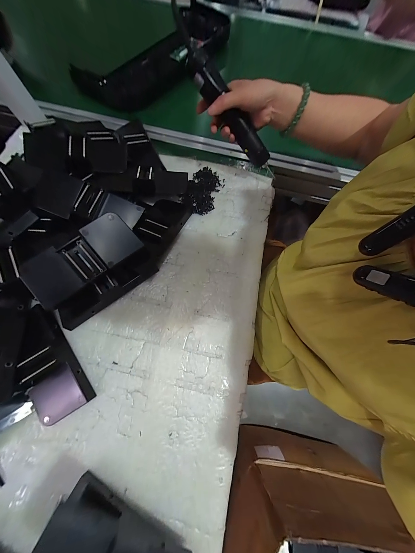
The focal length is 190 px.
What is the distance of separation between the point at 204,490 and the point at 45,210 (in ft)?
1.559

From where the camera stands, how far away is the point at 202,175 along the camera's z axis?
0.418 m

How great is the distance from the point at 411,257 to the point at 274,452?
3.018 ft

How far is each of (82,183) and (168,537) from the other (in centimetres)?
49.6

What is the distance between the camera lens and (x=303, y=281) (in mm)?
243

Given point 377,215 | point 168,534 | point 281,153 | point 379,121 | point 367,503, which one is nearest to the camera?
point 377,215

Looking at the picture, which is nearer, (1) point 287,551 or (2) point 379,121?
(2) point 379,121

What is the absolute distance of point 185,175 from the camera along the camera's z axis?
0.398 metres

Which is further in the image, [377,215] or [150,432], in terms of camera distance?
[150,432]

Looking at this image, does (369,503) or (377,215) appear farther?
(369,503)

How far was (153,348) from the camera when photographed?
30.4 centimetres

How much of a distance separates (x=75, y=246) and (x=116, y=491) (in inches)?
12.94

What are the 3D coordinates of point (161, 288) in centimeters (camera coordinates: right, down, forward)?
(-8.2, 2.1, 33.5)

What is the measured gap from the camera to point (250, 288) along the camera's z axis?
0.345 meters

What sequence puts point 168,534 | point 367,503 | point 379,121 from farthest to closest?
point 367,503, point 379,121, point 168,534

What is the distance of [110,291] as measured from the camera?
30.9cm

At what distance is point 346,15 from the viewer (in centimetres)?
60.5

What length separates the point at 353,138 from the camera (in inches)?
12.91

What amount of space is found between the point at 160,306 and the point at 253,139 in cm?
34.9

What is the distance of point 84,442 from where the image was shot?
261 millimetres

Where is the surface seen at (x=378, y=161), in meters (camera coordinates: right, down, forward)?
(0.182, -0.122, 0.201)

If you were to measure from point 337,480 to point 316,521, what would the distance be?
25.8cm

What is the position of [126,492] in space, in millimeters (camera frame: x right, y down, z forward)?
(-105, 280, 246)
